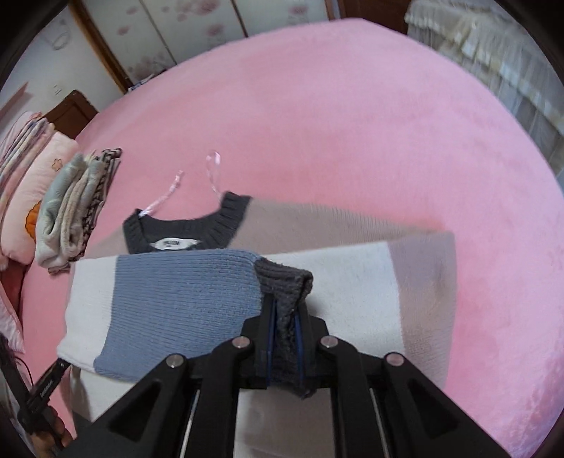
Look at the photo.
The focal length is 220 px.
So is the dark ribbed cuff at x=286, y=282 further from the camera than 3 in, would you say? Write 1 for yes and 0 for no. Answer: 1
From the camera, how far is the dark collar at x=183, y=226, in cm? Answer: roughly 20.3 cm
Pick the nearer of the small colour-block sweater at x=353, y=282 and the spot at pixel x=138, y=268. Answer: the small colour-block sweater at x=353, y=282
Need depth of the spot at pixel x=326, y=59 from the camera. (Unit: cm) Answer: roughly 33.0 cm
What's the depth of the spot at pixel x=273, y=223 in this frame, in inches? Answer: roughly 6.8 in
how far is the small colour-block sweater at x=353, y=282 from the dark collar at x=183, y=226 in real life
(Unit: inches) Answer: roughly 6.6 in
